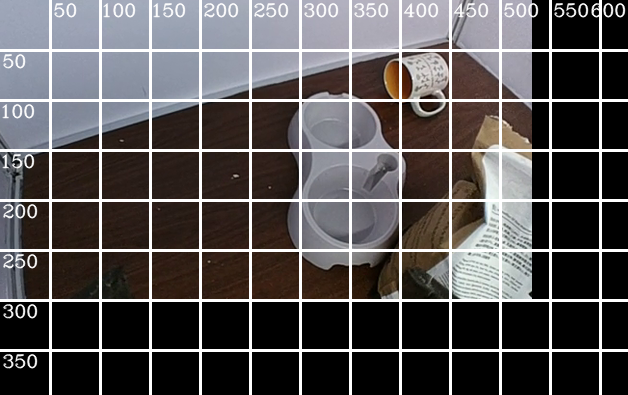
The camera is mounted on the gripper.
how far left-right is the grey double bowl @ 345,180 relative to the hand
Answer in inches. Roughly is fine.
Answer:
right by 5
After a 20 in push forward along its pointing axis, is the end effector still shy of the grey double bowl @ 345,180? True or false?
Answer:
false
